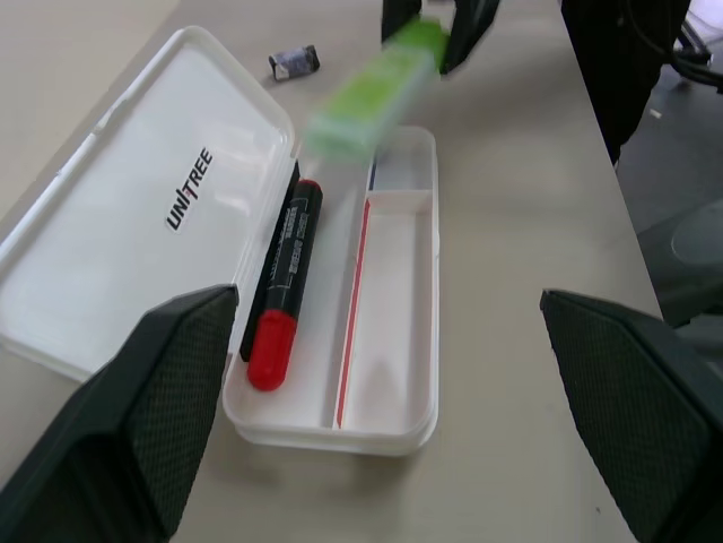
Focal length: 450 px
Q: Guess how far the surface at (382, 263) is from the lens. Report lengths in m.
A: 0.231m
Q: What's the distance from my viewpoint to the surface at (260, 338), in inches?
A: 7.6in
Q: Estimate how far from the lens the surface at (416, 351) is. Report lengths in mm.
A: 198mm
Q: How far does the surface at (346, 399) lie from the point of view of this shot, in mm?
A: 187mm
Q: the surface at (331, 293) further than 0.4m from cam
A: no
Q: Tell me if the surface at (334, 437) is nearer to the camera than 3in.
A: no
